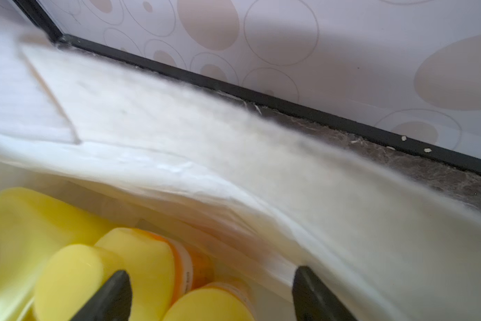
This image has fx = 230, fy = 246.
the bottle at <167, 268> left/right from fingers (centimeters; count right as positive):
-2.4
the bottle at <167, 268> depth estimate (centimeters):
12.4
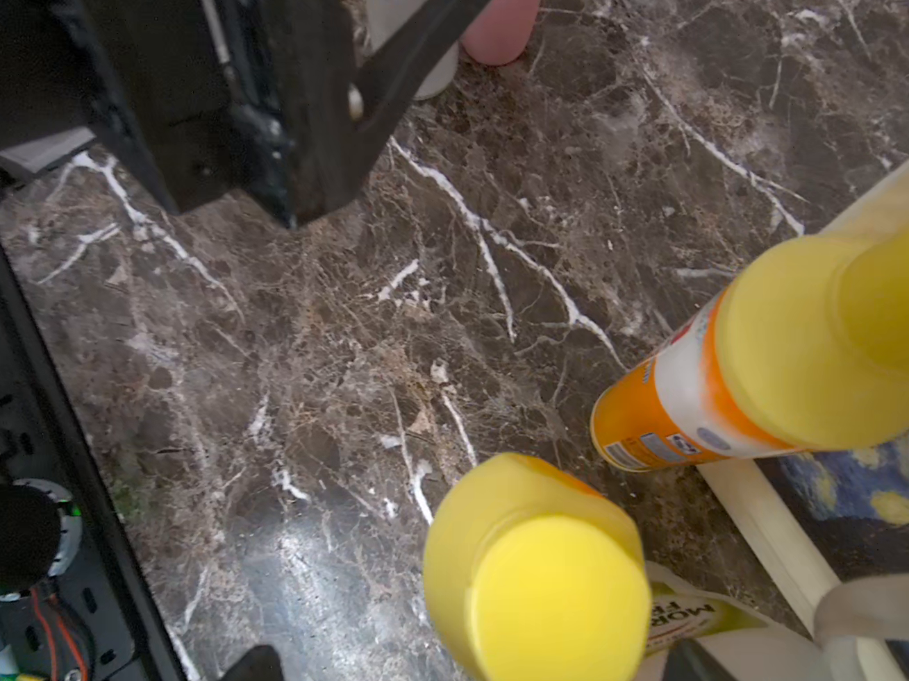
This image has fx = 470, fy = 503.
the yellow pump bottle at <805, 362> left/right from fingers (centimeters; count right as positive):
7.9
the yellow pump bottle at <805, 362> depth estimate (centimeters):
11.1
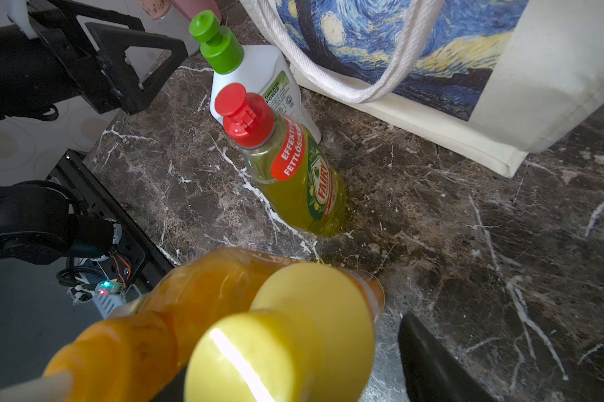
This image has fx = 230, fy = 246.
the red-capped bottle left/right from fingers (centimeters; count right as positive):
-1.8
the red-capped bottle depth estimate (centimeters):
17.2
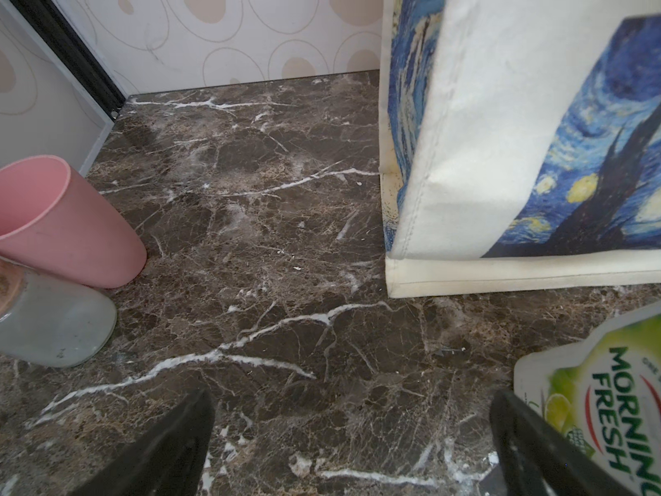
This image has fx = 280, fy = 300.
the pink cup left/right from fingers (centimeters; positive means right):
-21.9
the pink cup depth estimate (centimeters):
20.5
